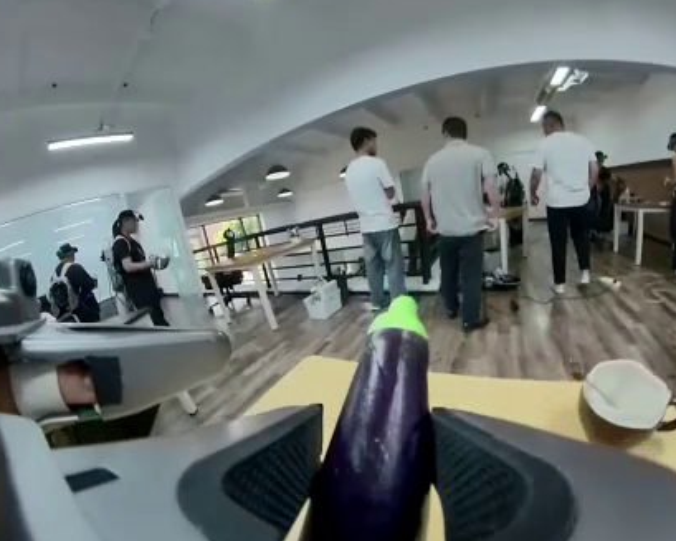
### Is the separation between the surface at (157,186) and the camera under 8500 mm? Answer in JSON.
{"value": true}

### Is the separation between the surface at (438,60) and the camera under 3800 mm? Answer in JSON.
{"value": true}

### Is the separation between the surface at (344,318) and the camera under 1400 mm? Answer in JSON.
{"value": false}

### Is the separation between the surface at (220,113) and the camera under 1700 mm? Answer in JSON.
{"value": false}

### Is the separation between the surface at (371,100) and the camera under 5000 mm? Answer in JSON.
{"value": true}

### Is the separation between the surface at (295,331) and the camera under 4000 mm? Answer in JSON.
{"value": true}

